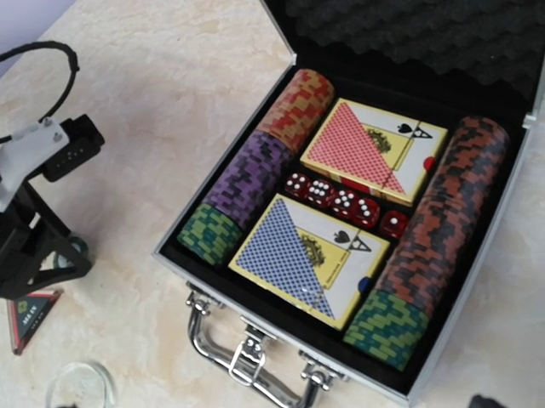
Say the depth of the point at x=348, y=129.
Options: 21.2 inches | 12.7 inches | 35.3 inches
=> 12.7 inches
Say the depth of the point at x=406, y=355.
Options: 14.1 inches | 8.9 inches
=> 8.9 inches
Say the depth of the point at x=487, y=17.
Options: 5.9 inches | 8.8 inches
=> 8.8 inches
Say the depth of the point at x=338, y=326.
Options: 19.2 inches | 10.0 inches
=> 10.0 inches
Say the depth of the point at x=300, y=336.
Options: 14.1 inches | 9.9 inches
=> 9.9 inches
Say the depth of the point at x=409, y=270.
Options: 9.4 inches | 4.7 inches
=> 9.4 inches
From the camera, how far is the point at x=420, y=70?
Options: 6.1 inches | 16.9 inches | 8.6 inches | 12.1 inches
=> 12.1 inches
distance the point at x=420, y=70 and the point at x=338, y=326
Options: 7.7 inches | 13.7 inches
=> 7.7 inches
